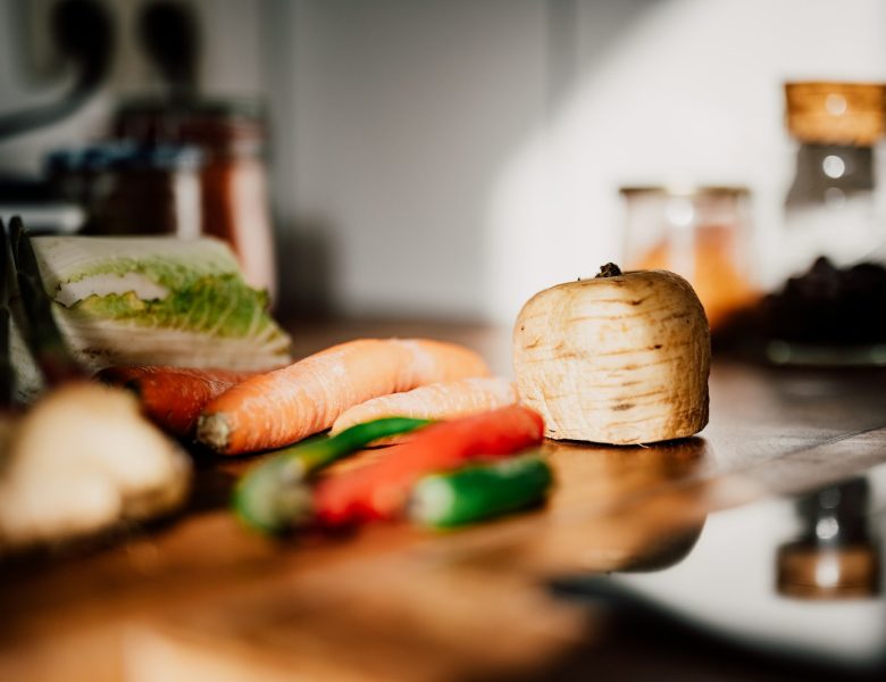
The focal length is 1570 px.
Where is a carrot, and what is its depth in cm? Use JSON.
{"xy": [326, 389], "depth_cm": 64.0}
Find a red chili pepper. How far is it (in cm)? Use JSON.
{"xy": [420, 462], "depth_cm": 51.4}
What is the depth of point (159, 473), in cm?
49.1
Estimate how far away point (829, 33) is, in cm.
94.7
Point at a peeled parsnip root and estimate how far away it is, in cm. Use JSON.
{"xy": [616, 357], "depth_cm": 60.0}
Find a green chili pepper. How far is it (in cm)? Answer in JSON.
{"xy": [291, 470], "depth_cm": 49.1}
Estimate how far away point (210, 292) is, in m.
0.72
